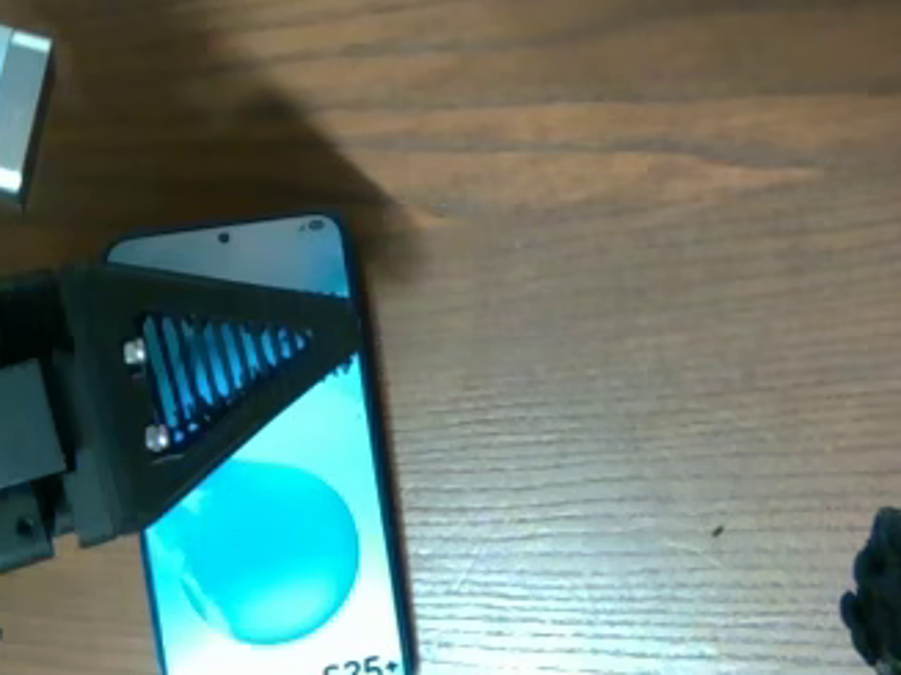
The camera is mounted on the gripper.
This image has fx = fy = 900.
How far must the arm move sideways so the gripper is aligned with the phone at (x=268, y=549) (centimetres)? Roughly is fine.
3 left

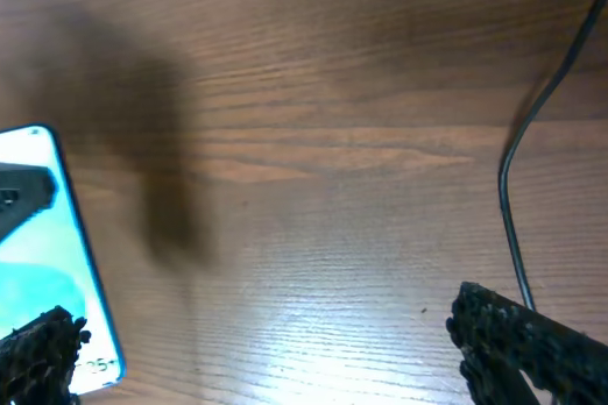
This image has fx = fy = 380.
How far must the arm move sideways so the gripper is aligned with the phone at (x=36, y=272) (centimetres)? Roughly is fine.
12 left

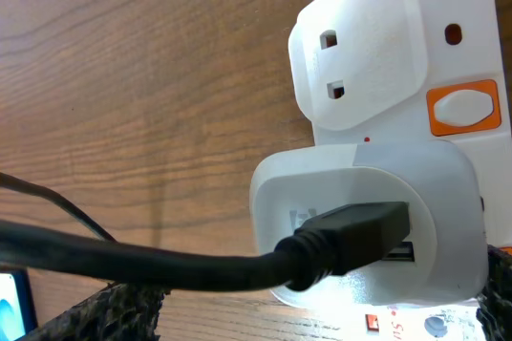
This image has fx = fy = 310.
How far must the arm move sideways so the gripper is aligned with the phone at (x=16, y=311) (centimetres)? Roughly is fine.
27 left

